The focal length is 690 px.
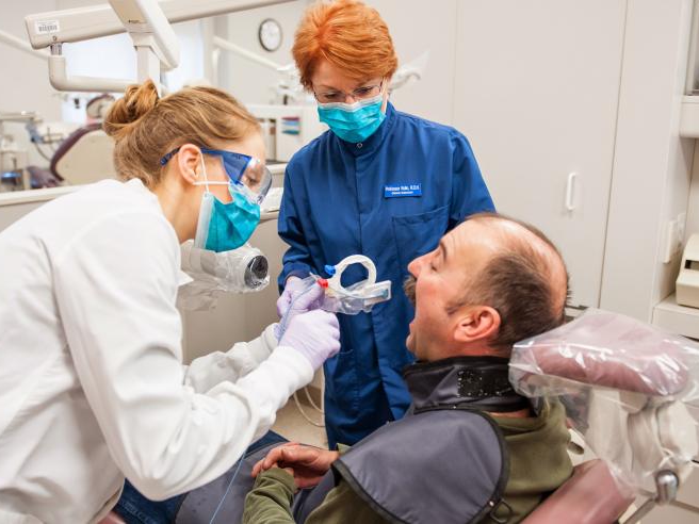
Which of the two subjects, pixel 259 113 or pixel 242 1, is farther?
pixel 259 113

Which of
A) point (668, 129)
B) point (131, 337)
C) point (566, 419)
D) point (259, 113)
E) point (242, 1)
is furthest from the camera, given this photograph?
point (259, 113)

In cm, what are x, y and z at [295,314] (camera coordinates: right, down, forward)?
(-11, 11, 139)

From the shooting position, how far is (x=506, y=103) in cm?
238

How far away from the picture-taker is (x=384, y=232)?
66.7 inches

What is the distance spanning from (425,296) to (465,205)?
561mm

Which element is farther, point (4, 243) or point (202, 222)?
point (202, 222)

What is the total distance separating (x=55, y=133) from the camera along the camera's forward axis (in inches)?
134

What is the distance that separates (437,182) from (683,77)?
39.5 inches

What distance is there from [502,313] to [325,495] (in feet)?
1.38

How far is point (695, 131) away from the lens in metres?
2.16

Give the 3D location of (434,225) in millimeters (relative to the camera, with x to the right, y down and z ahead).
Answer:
(207, -90, 1702)

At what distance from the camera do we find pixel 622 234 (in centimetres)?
225

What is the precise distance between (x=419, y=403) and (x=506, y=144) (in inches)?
57.5

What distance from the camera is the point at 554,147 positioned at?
232cm

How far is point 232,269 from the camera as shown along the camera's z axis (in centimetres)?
152

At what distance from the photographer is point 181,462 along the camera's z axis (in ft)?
3.06

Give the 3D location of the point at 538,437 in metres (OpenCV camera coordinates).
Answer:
(0.29, 0.27, 1.07)

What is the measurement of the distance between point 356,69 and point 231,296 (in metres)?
1.72

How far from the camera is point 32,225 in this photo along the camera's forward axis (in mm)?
944

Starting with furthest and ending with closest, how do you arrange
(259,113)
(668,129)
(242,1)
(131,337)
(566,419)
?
(259,113)
(668,129)
(242,1)
(566,419)
(131,337)

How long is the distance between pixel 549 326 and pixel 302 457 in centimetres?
53
